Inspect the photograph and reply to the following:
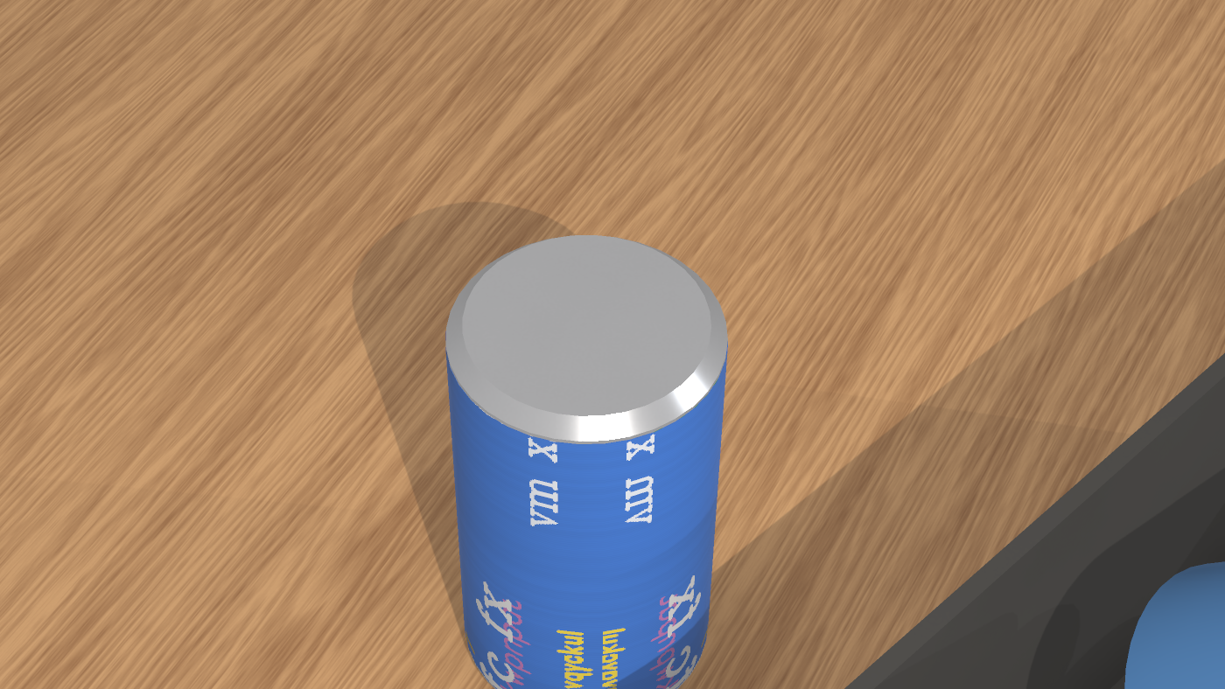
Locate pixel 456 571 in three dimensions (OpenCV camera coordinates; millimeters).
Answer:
(-44, 63, 620)

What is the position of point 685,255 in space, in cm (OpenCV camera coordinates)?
(2.3, -2.8, 70.5)

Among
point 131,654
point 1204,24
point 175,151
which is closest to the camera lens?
point 131,654

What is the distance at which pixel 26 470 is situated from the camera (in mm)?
643

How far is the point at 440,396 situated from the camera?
66.4 cm

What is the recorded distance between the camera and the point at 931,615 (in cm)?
46.4

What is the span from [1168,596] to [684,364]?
0.392 ft

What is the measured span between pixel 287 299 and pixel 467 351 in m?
0.193

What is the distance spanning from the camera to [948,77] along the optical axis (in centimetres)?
76.5

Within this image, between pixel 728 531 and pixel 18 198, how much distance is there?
262 mm

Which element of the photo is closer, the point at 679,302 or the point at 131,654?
the point at 679,302

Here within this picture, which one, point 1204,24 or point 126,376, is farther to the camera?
point 1204,24

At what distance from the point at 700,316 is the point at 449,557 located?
0.140 meters

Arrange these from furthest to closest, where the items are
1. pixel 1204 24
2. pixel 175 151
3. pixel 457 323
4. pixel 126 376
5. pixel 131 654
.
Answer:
pixel 1204 24, pixel 175 151, pixel 126 376, pixel 131 654, pixel 457 323

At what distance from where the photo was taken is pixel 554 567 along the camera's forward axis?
1.750 feet

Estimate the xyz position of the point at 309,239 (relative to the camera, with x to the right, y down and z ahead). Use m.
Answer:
(-0.097, -0.034, 0.709)

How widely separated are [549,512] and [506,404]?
32mm

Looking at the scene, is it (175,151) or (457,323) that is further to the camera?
(175,151)

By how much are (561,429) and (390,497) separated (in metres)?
0.151

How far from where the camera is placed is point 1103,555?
51.9 centimetres

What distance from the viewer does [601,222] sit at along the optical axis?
0.715 m

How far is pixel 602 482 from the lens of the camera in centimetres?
50.9

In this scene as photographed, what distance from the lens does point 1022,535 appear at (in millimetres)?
478
